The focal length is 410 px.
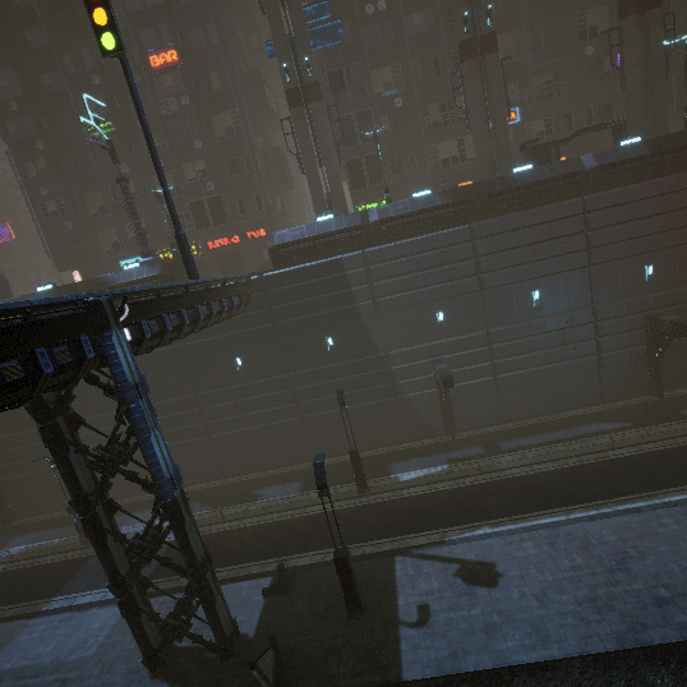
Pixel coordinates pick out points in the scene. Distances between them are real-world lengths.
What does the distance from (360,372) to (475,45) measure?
20.2 meters

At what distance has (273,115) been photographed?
37092 millimetres

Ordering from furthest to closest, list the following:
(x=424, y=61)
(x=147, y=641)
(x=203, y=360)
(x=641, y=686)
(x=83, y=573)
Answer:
(x=424, y=61)
(x=203, y=360)
(x=83, y=573)
(x=147, y=641)
(x=641, y=686)

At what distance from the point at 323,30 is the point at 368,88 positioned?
5.10m

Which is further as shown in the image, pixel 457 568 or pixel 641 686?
pixel 457 568

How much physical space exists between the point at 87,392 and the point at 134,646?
16.3 m

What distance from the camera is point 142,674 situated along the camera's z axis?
13471 mm

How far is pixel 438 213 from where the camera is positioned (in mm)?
22975

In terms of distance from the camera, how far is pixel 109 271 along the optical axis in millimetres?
36108

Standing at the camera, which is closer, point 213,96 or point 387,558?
point 387,558

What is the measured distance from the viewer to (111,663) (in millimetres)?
14285

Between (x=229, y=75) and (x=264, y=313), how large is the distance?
2024cm

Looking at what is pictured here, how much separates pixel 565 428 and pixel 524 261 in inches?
377

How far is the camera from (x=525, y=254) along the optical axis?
22231mm

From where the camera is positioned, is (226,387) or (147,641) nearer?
(147,641)

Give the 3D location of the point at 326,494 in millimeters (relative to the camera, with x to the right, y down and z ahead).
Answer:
(-520, 4792, 12727)

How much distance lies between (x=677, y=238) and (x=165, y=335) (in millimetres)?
25625

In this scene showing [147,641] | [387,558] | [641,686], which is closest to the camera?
[641,686]

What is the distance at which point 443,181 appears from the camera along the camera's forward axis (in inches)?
1262

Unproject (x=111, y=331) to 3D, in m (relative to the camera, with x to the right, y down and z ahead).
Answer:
(-6.24, -0.30, 11.41)

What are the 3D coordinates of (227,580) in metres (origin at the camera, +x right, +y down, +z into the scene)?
(-4.81, 9.95, 16.95)

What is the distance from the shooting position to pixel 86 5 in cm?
1464

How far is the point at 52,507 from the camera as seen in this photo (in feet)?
92.6
